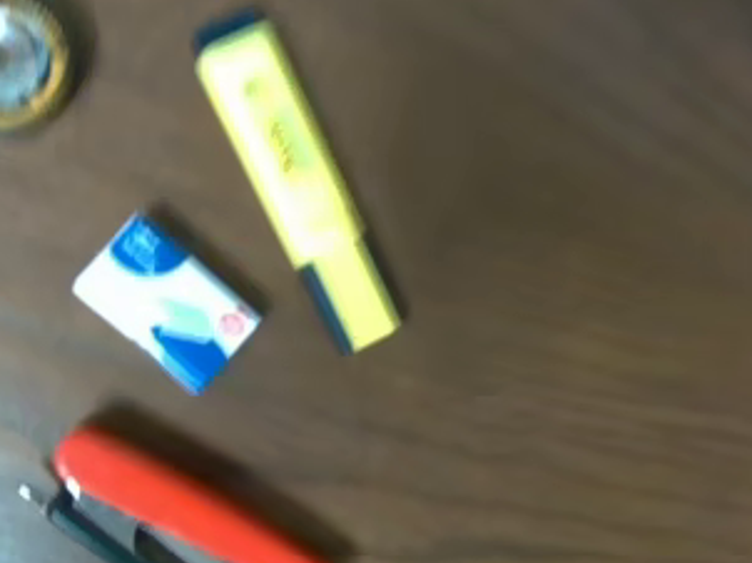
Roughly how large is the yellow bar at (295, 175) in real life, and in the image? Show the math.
Physical span ≈ 11.4 cm
Endpoints: (221, 22), (376, 340)
Span in the image = √((376 - 221)² + (340 - 22)²) = 354 px
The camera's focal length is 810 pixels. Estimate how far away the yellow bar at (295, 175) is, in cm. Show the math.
Distance = focal length × physical span / span in the image = 810 × 11.4 / 354 = 26.1 cm
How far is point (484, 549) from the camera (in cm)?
29.4
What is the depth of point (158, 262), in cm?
25.4
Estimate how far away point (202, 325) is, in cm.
25.7
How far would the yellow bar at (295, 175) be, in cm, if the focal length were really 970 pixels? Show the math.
Distance = focal length × physical span / span in the image = 970 × 11.4 / 354 = 31.2 cm
